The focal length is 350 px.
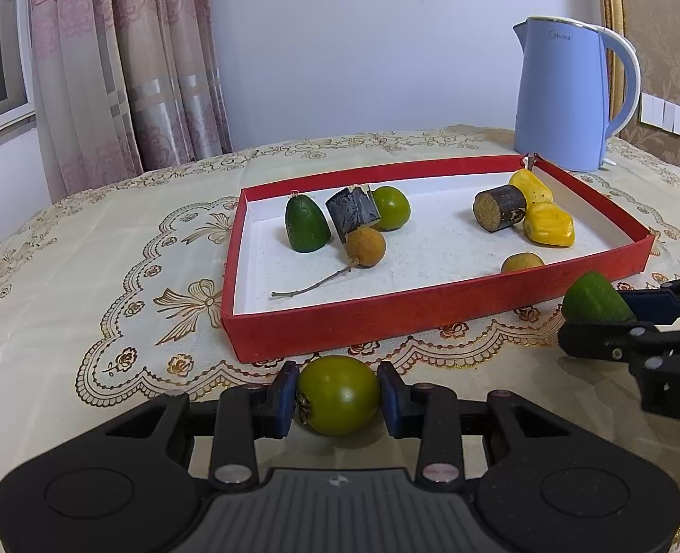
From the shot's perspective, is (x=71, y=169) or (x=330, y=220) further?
(x=71, y=169)

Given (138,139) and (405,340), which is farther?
(138,139)

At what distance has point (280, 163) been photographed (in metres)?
0.476

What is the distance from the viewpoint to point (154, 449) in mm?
62

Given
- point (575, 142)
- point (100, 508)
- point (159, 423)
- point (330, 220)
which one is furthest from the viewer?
point (575, 142)

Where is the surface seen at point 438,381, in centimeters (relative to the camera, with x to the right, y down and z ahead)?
(5.0, 5.3, 16.8)

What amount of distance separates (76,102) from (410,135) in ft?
2.507

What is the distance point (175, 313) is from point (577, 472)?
0.239 meters

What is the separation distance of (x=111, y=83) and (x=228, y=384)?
2.859 feet

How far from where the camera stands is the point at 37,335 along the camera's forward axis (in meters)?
0.212

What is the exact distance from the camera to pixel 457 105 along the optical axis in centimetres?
106.7

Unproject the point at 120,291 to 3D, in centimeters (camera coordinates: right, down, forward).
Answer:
(-18.3, 1.2, 25.6)

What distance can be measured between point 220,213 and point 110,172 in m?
0.579

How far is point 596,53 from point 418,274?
0.461m

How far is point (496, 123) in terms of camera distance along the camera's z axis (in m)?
1.078

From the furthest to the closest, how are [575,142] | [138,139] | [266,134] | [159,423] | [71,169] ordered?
[266,134] > [138,139] > [71,169] > [575,142] > [159,423]

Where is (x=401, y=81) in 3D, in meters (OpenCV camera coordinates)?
(0.208, -0.657, 1.049)

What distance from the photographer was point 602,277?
0.150 m

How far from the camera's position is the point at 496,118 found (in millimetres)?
1069

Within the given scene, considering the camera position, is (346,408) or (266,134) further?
(266,134)

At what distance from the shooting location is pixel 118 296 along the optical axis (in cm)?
25.2

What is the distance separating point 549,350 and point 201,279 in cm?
24.5

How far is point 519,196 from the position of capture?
265mm
